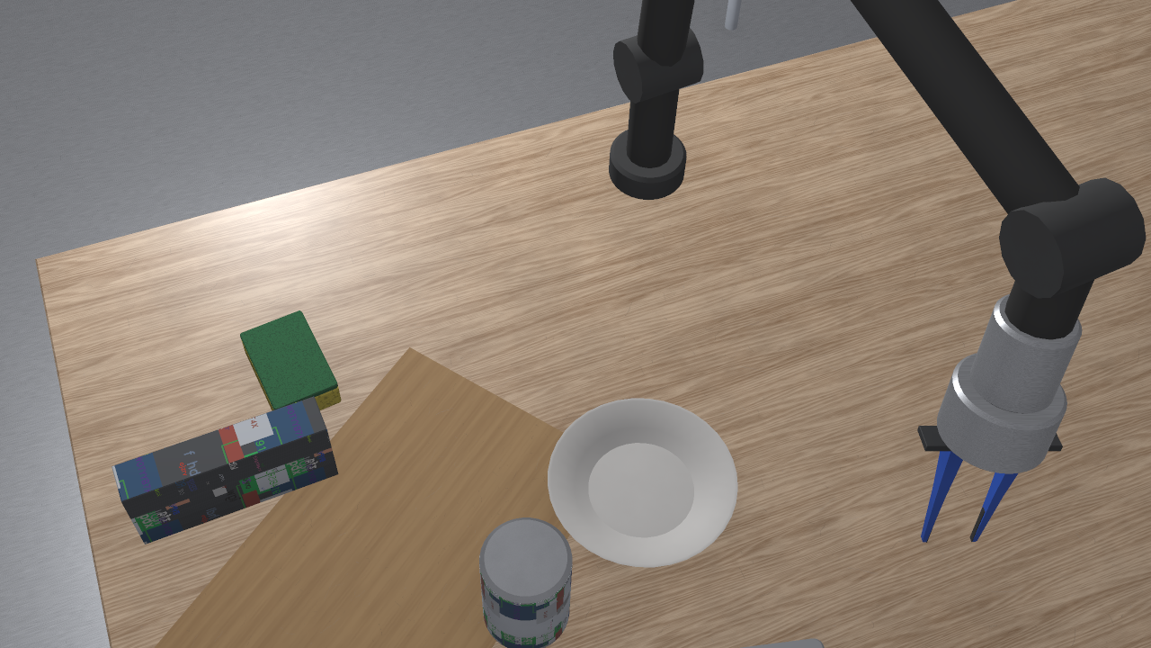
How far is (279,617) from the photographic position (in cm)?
111.8

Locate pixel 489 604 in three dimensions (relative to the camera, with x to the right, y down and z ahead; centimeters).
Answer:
(-6.9, 22.6, 105.5)

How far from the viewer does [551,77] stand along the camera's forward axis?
279.4cm

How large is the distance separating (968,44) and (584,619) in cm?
56.4

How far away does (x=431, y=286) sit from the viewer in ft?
4.344

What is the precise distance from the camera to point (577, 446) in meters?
1.205

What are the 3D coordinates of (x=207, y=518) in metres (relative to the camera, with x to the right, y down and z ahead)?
(-0.327, 0.173, 1.162)

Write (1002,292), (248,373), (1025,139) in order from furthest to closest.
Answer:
(1002,292)
(248,373)
(1025,139)

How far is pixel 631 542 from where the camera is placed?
115.9 cm

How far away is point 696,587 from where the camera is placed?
1.144 m

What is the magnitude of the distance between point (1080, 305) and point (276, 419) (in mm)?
658

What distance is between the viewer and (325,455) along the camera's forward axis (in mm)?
1163

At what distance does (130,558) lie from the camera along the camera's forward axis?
1146 millimetres

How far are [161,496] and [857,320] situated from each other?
683mm

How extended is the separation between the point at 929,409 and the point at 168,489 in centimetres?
70.2

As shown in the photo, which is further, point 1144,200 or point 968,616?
point 1144,200

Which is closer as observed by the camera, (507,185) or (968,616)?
(968,616)
